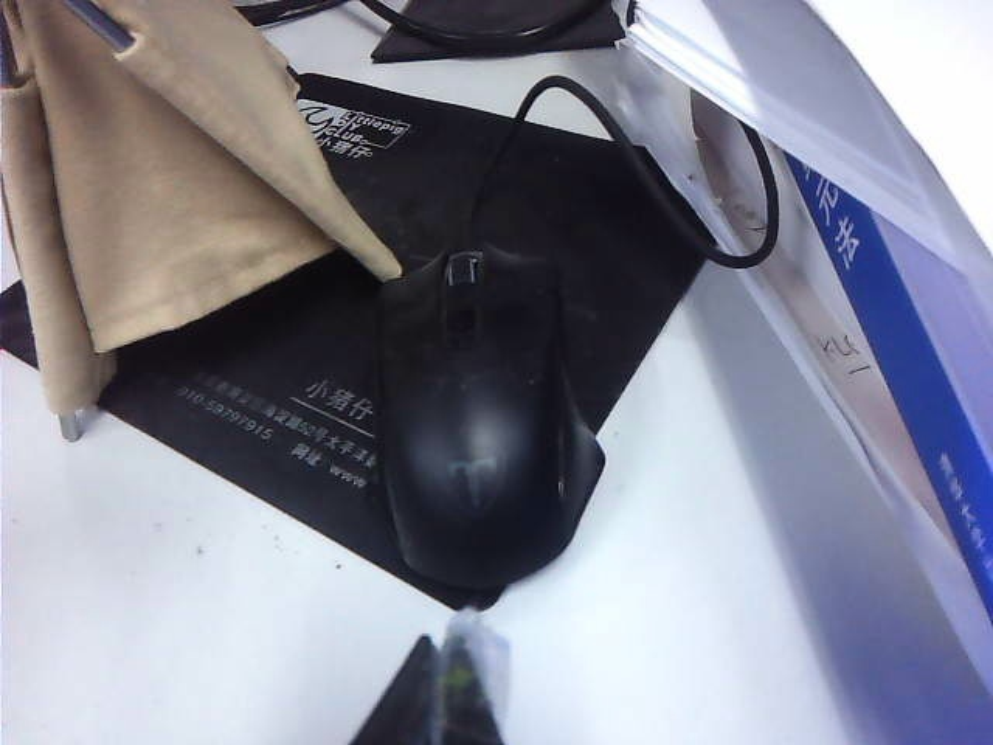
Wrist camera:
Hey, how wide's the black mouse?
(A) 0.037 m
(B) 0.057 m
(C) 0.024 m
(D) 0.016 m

(B)

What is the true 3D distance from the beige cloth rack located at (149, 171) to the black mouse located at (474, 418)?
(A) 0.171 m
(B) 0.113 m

(B)

